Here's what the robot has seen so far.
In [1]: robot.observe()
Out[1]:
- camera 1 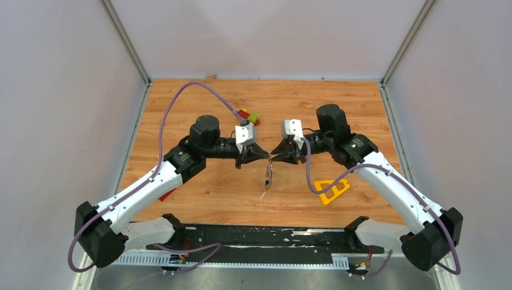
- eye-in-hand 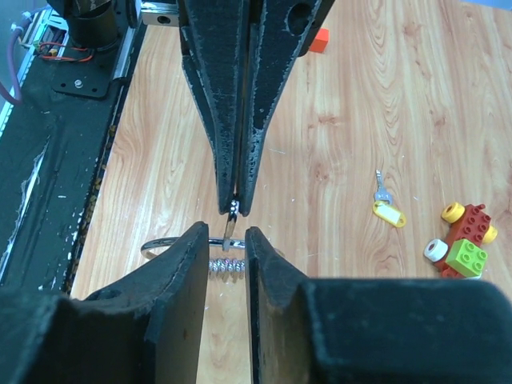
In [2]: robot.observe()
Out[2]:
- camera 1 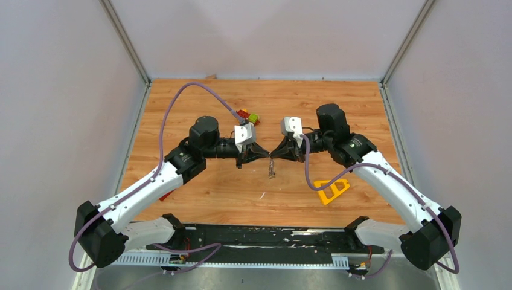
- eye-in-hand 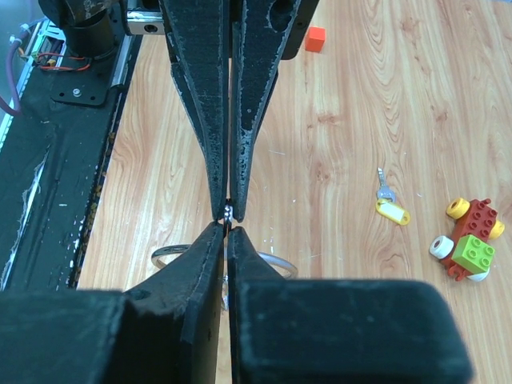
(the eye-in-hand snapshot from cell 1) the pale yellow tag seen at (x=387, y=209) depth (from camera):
45.8cm
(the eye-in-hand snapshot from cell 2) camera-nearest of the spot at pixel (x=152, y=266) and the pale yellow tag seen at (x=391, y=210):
the spot at pixel (x=152, y=266)
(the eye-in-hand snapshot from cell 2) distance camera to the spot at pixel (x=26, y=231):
37.2cm
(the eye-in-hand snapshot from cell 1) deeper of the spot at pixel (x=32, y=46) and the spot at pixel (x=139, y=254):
the spot at pixel (x=32, y=46)
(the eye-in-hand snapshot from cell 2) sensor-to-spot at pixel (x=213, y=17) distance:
10.1cm
